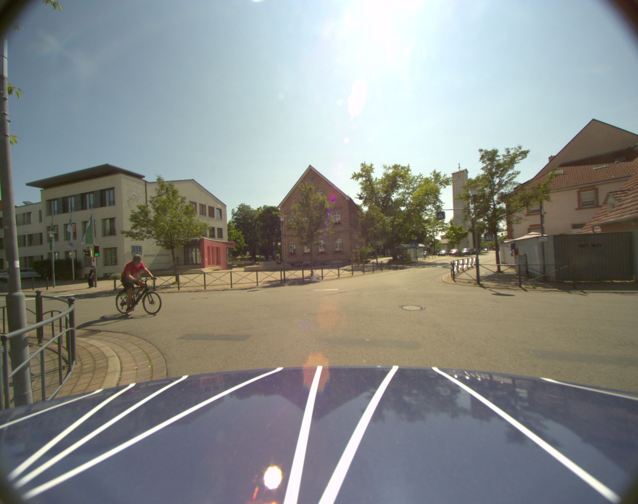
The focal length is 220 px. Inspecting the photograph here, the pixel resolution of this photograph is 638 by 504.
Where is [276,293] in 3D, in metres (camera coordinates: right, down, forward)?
(-2.21, 1.95, 11.16)

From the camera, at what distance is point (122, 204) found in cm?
2380

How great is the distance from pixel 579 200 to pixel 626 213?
13698 millimetres

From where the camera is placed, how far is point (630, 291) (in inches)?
316

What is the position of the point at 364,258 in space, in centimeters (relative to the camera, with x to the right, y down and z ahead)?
(749, 67, 3759)

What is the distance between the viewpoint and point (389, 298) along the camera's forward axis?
26.5 ft

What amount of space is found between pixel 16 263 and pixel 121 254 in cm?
2863

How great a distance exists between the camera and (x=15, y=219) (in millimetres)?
35073

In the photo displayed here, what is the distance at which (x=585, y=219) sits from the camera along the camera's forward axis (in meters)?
21.2

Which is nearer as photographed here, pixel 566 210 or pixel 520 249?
pixel 520 249

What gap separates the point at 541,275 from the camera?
9644 mm

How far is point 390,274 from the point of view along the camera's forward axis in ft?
61.8

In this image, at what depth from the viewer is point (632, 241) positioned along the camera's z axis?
8.69 m

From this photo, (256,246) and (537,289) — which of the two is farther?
(256,246)

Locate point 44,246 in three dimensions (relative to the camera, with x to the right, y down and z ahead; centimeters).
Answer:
(-4004, -108, 3255)

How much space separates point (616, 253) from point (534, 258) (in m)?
2.37

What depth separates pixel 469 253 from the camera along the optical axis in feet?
181

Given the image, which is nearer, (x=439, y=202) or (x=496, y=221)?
(x=496, y=221)

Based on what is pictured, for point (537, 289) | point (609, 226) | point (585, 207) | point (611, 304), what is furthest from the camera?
point (585, 207)

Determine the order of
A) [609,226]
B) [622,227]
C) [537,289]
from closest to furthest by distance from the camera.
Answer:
[537,289]
[622,227]
[609,226]

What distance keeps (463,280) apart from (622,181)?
2104 centimetres

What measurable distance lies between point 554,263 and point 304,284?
12376 millimetres

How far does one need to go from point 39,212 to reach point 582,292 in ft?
187
